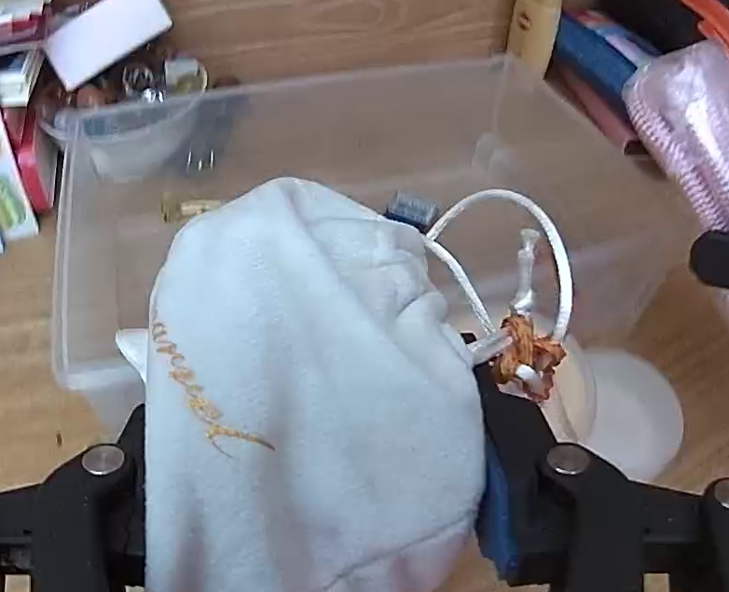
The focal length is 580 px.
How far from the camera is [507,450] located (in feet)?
0.278

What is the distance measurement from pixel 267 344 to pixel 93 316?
14.6 cm

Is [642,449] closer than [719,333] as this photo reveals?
Yes

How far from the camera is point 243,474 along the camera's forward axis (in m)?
0.074

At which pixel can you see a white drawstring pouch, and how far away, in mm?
(302, 396), 82 mm

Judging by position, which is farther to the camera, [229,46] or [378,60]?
[378,60]

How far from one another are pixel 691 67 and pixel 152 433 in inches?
7.02

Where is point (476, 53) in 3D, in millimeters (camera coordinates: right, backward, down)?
(98, -449, -203)

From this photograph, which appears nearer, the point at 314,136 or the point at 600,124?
the point at 314,136

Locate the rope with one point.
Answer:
[712,163]

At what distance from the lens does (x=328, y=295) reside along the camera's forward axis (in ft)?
0.297

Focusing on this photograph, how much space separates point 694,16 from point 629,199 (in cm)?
21.0

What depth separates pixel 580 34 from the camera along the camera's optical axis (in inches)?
15.40

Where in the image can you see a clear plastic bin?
[116, 200]

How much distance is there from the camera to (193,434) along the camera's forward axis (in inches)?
2.95

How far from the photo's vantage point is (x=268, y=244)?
9.2 centimetres

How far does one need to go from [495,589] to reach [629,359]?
11.3 cm

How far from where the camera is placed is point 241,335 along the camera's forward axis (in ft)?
0.275

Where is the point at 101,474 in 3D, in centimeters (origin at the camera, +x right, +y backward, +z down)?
(-3.8, -7.5, 2.8)

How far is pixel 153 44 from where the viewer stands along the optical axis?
31.1cm
